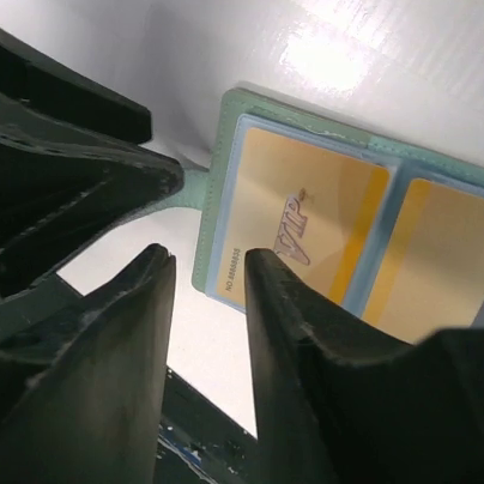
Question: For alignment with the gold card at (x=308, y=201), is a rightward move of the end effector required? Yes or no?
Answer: Yes

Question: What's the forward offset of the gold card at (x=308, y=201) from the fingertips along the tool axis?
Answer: 3.4 centimeters

